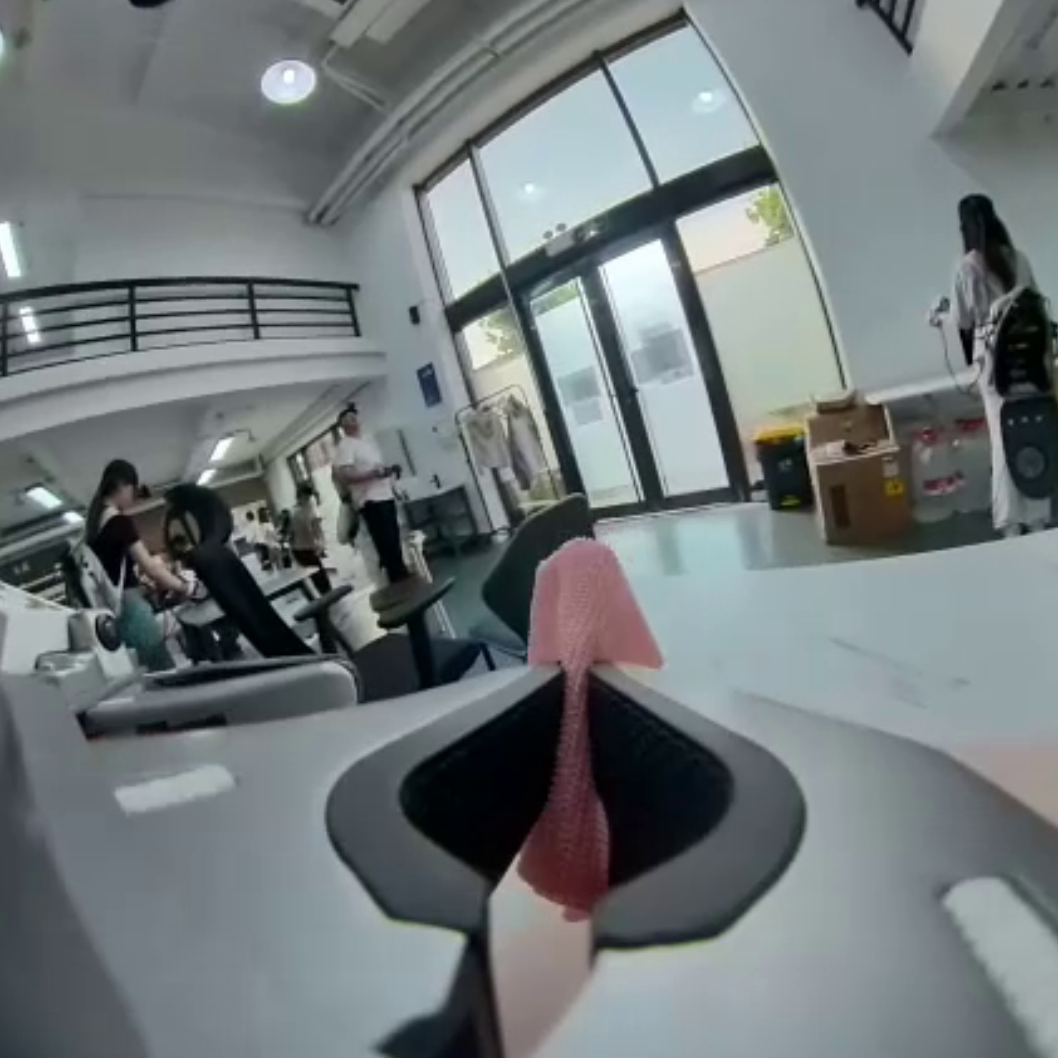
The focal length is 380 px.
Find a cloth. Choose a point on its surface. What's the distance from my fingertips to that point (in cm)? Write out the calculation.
Where the fingertips would meet: pixel (558, 658), depth ≈ 10.7 cm
Cloth: pixel (483, 430), depth ≈ 365.6 cm
Ahead = object depth − fingertip depth = 365.6 − 10.7 = 354.9 cm
Right of the fingertips ≈ -95.5 cm
Down from the fingertips ≈ -52.7 cm
Straight-line distance = √(ahead² + right² + down²) = √(354.9² + (-95.5)² + (-52.7)²) = 371.3 cm
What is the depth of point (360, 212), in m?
3.807
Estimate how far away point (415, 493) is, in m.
4.395
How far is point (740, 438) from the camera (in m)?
2.856
